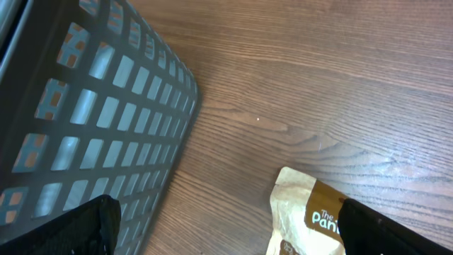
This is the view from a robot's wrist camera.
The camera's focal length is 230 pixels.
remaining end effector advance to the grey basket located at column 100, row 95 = 9.6cm
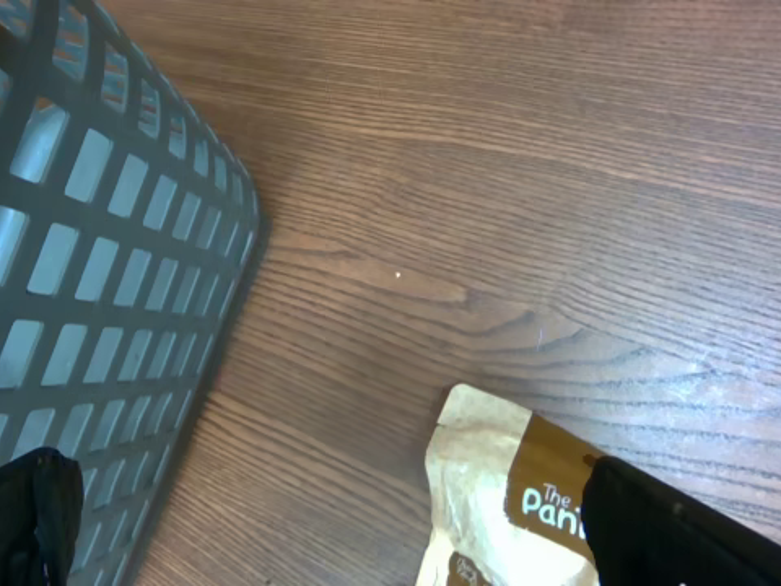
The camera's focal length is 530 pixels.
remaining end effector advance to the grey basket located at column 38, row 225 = 9.8cm
